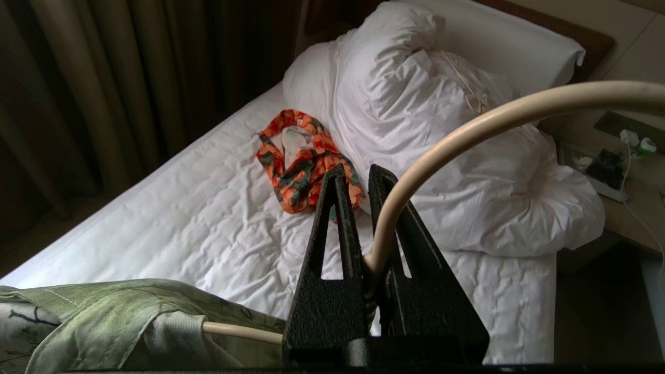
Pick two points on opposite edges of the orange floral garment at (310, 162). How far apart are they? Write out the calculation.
Physical size ≈ 21.9 cm
Opposite edges: (271, 182), (337, 149)
Size in pixels = √((337 − 271)² + (182 − 149)²) = 74 px
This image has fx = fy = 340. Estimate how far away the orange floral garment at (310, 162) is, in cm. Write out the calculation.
Depth = focal length × physical size ÷ size in pixels = 340 × 21.9 ÷ 74 = 100.6 cm
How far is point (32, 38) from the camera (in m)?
1.236
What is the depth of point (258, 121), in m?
1.196
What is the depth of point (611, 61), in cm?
129.0
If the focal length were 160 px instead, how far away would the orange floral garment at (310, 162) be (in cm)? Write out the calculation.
Depth = focal length × physical size ÷ size in pixels = 160 × 21.9 ÷ 74 = 47.4 cm
